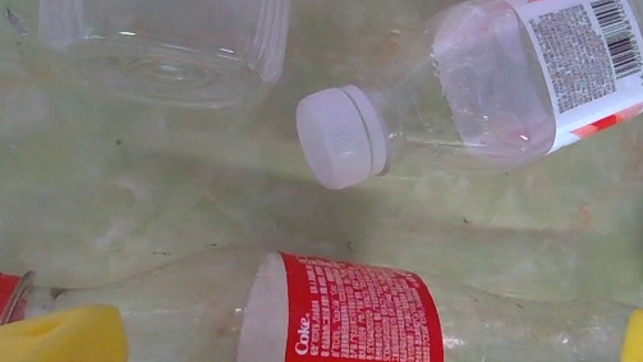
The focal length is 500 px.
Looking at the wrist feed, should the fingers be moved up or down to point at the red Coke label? For the fingers to point right at the red Coke label, the wrist-cam view says move down.
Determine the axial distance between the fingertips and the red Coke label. The fingertips would draw level with the red Coke label after a forward move of 0.7 in.
